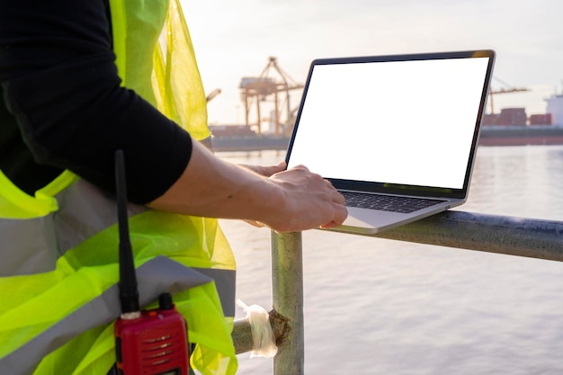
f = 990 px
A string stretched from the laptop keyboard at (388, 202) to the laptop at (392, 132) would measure 0.15 meters.
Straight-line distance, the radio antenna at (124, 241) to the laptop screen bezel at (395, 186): 0.57 meters.
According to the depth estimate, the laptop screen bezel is 1.45 meters from the camera.
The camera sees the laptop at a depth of 1.49 meters.
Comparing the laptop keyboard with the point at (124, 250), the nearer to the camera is the point at (124, 250).
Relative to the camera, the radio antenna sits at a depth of 0.98 meters.
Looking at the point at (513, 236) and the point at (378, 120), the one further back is the point at (378, 120).
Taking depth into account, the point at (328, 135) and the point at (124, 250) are 0.62 meters apart.
